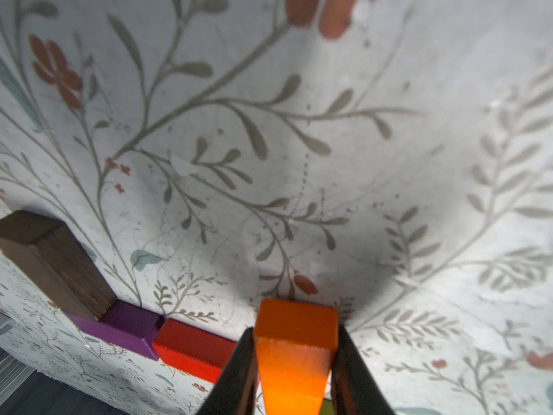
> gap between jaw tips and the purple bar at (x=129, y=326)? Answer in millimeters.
108
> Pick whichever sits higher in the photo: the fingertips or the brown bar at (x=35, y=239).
the brown bar at (x=35, y=239)
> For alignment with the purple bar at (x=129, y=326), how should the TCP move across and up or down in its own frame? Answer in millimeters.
left 100, down 31
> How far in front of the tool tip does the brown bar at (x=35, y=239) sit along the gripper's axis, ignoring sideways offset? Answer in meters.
0.019
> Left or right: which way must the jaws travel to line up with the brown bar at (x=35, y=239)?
left
